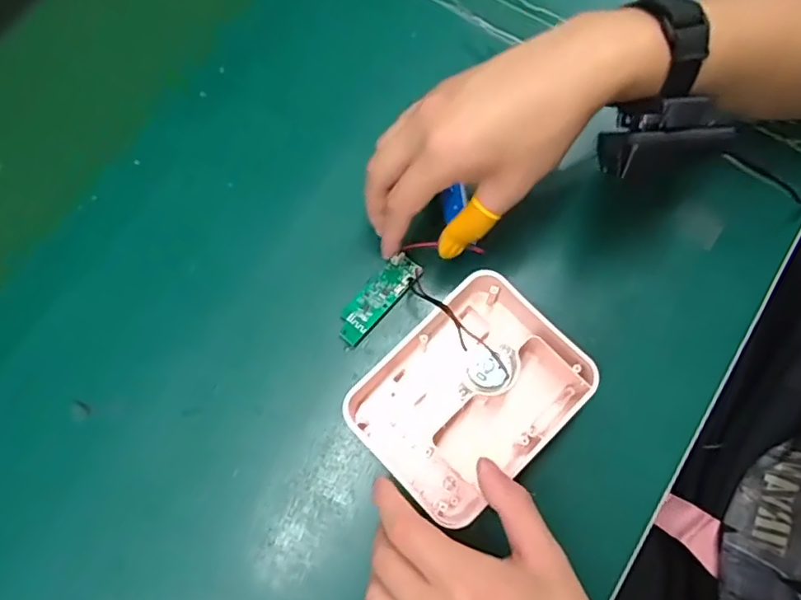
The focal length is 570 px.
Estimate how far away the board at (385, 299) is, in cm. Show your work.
Edge pixels: (413, 261), (340, 338)
Physical span ≈ 7.1 cm
Span in the image = √((413 − 340)² + (338 − 261)²) = 106 px
Depth = focal length × physical span ÷ span in the image = 570 × 7.1 ÷ 106 = 38.2 cm
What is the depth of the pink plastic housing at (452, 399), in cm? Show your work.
Edge pixels: (392, 475), (548, 319)
Physical span ≈ 13.5 cm
Span in the image = √((548 − 392)² + (475 − 319)²) = 221 px
Depth = focal length × physical span ÷ span in the image = 570 × 13.5 ÷ 221 = 34.8 cm
